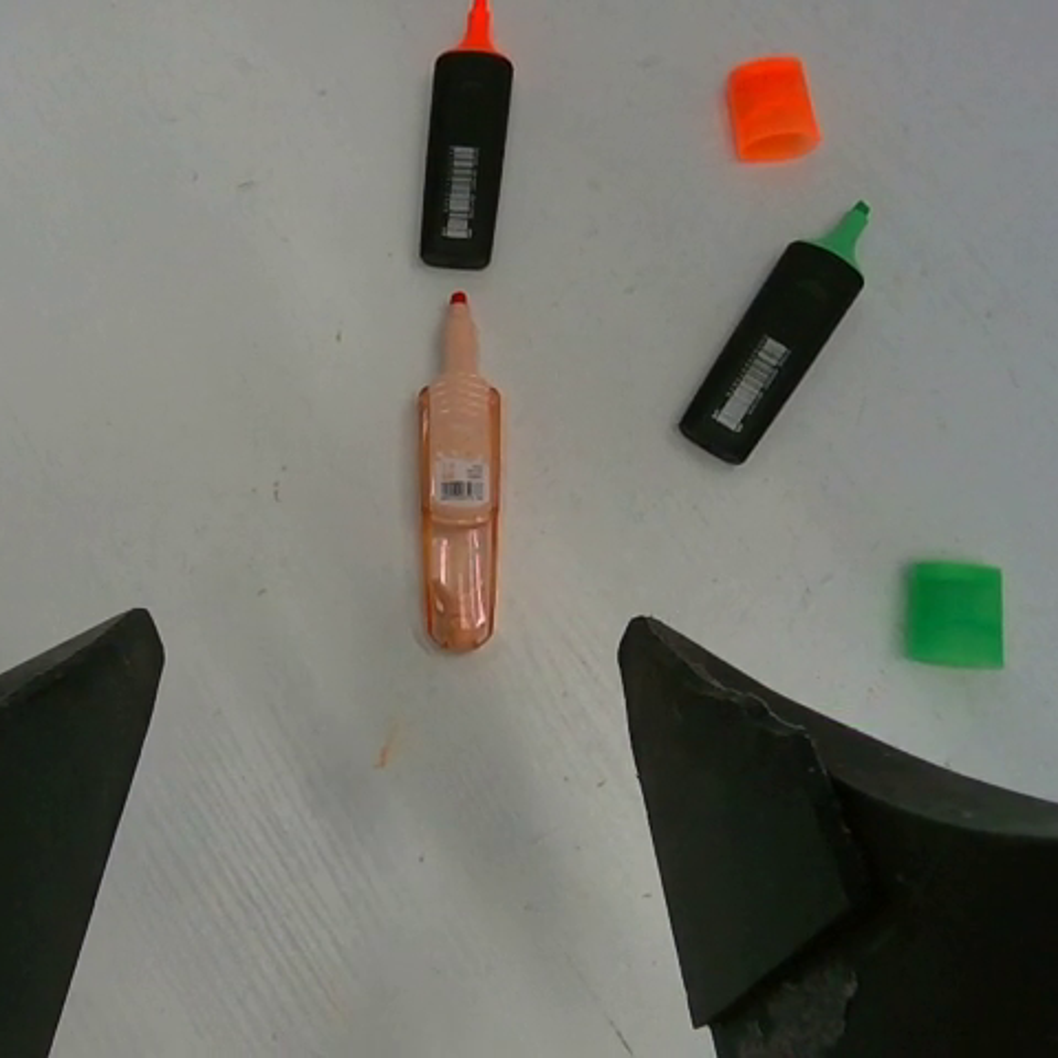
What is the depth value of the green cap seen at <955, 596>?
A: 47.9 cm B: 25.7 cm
B: 25.7 cm

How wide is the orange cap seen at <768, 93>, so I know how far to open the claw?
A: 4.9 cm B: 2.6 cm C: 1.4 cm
B: 2.6 cm

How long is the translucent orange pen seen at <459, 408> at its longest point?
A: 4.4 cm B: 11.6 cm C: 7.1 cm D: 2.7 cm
B: 11.6 cm

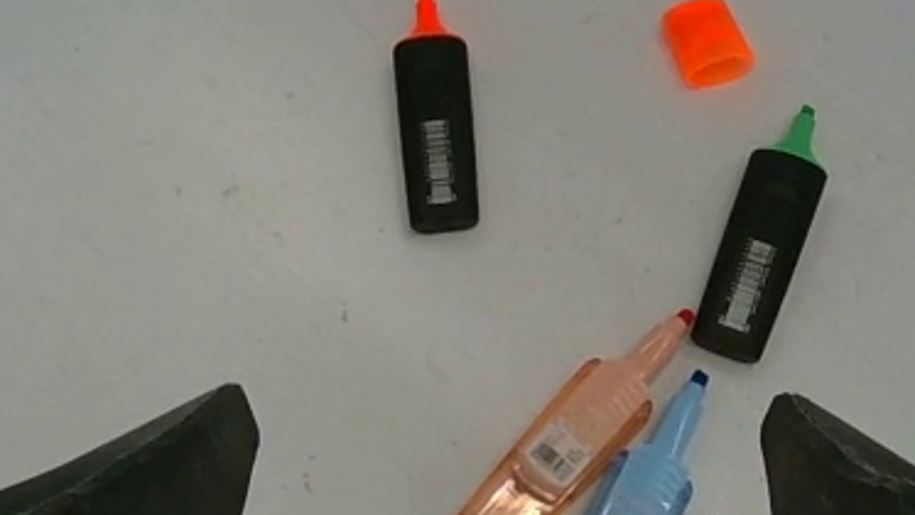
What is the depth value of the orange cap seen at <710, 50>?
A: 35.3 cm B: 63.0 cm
A: 35.3 cm

